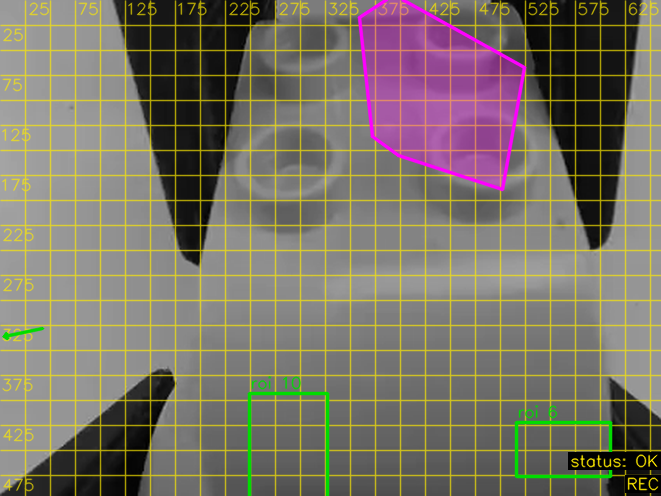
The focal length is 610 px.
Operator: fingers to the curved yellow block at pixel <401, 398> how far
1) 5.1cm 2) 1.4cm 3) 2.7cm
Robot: 1
